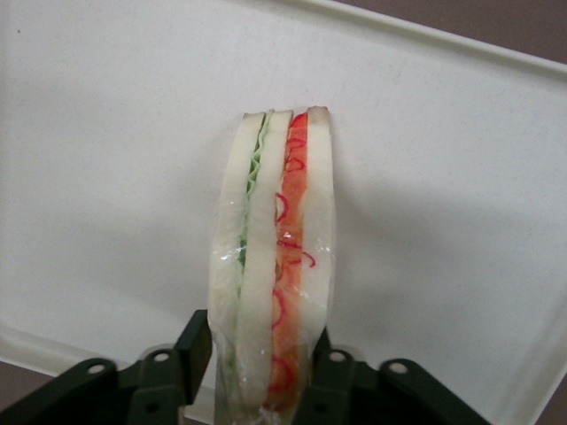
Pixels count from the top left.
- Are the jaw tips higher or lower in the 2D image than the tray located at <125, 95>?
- The jaw tips are lower in the 2D image.
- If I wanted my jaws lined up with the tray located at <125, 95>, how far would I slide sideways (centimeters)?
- Close to 7.9cm left.
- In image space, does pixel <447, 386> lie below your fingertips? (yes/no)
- Yes.
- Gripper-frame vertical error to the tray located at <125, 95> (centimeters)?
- Move the gripper 11.5cm up.
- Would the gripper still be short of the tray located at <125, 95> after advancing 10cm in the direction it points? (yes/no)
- No
